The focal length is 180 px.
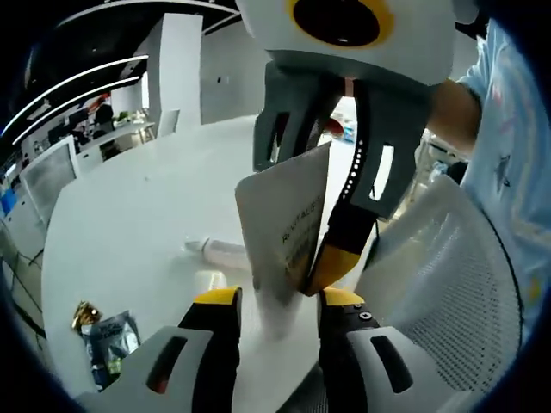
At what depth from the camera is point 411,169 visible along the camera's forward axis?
6.6cm

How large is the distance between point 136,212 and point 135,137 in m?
3.994

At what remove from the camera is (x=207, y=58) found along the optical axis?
101.63 inches

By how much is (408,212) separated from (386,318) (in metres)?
0.166

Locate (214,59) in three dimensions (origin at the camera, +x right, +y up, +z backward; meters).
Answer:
(-1.251, 2.874, -2.550)

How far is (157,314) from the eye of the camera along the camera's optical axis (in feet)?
0.520

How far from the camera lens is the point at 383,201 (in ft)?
0.248

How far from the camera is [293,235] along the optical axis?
0.080 m

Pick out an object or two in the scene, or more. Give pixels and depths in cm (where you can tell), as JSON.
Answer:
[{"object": "white tube", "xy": [219, 252], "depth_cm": 22.2}, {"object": "flat white box", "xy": [283, 228], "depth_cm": 7.4}, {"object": "snack packet", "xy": [105, 342]}, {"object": "white mesh basket", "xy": [447, 283]}, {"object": "white table", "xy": [129, 224], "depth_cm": 28.0}]

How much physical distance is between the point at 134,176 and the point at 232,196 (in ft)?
1.292

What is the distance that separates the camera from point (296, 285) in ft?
0.339

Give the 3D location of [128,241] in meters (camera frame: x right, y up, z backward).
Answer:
(-0.274, -0.063, -0.246)

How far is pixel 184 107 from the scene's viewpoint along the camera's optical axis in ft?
7.841

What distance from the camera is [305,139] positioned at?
3.42 inches

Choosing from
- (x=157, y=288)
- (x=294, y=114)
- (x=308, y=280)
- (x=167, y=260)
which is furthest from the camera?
(x=167, y=260)

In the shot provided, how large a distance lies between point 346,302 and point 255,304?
0.459 feet

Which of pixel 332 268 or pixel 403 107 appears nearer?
pixel 403 107

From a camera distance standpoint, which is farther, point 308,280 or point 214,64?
point 214,64
